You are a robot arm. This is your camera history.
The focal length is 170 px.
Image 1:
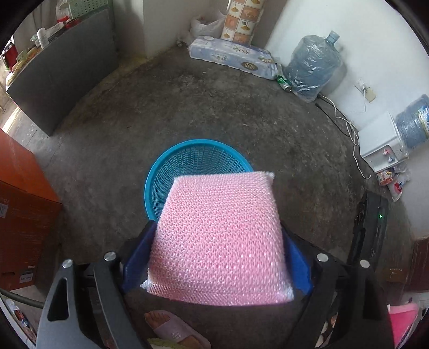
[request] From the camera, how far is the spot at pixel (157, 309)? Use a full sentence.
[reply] Measured from the camera, the spot at pixel (157, 309) is 39.9 centimetres away.
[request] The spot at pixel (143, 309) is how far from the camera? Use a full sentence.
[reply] In this image, the depth of the spot at pixel (143, 309) is roughly 39.1 centimetres.
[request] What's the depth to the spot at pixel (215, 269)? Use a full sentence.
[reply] The range from the camera to the spot at pixel (215, 269) is 8.0 centimetres.
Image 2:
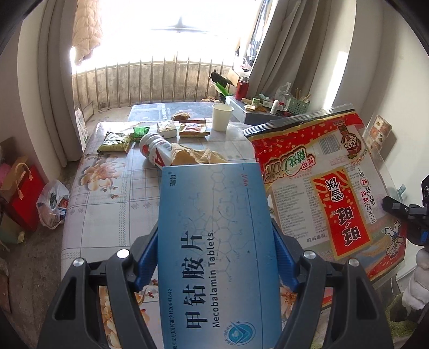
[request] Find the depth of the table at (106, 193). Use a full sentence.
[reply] Relative to the camera, the table at (106, 193) sits at a depth of 29.7 centimetres.
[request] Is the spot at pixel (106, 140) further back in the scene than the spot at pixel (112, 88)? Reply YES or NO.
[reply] NO
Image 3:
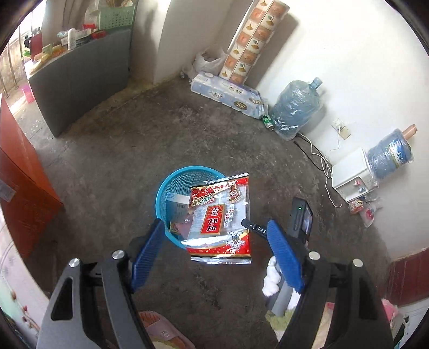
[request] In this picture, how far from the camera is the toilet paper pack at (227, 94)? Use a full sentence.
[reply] The toilet paper pack at (227, 94) appears at a camera distance of 95.3 centimetres.
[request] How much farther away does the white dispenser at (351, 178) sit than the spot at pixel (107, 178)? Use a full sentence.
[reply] Along the viewing axis, the white dispenser at (351, 178) lies beyond the spot at pixel (107, 178) by 32.8 centimetres.
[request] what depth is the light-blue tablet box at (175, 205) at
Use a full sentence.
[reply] The range from the camera to the light-blue tablet box at (175, 205) is 45.7 centimetres.
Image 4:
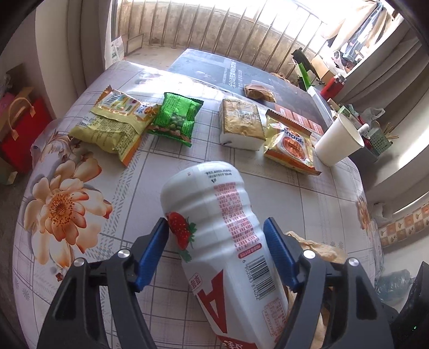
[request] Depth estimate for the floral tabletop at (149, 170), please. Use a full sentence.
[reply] In camera coordinates, the floral tabletop at (149, 170) has a depth of 16.2 centimetres.
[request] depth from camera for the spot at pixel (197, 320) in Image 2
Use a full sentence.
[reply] The estimated depth of the spot at pixel (197, 320) in Image 2 from the camera is 5.8 centimetres.
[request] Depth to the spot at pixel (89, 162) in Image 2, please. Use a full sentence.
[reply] The spot at pixel (89, 162) in Image 2 is at a depth of 35.4 centimetres.
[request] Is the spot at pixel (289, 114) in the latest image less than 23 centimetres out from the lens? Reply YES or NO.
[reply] NO
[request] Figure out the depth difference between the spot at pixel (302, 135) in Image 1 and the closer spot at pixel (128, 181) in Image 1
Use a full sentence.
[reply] The range offset of the spot at pixel (302, 135) in Image 1 beyond the spot at pixel (128, 181) in Image 1 is 21.1 centimetres.
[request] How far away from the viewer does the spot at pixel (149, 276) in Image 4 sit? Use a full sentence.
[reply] Seen from the camera, the spot at pixel (149, 276) in Image 4 lies at a depth of 7.1 centimetres.
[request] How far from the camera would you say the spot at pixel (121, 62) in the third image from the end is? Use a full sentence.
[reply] The distance from the camera to the spot at pixel (121, 62) in the third image from the end is 142.0 centimetres.
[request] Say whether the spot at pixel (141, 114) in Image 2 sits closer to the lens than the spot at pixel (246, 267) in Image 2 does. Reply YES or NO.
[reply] NO
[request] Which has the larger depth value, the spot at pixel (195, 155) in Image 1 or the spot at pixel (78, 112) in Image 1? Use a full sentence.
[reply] Between the spot at pixel (195, 155) in Image 1 and the spot at pixel (78, 112) in Image 1, the greater distance from the camera belongs to the spot at pixel (78, 112) in Image 1.
